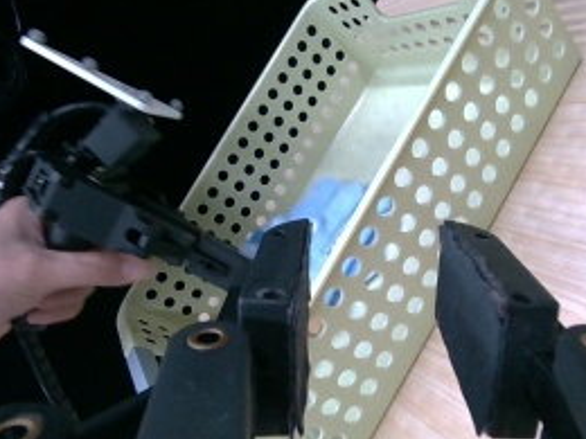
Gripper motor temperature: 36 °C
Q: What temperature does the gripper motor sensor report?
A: 36 °C
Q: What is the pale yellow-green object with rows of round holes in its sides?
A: A plastic basket
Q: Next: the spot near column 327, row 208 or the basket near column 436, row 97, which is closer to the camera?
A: the basket
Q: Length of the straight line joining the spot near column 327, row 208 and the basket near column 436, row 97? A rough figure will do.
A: 17 cm
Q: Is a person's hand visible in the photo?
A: Yes, a hand is visible at the left edge.
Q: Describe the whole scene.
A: A pale plastic basket with holes in its sides sits on a light wooden surface, with something soft and blue inside it. A hand at the left holds a black device that reaches over the basket. Dark gripper fingers are in the foreground, and the area at the upper left is black.
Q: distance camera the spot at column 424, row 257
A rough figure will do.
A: 23 cm
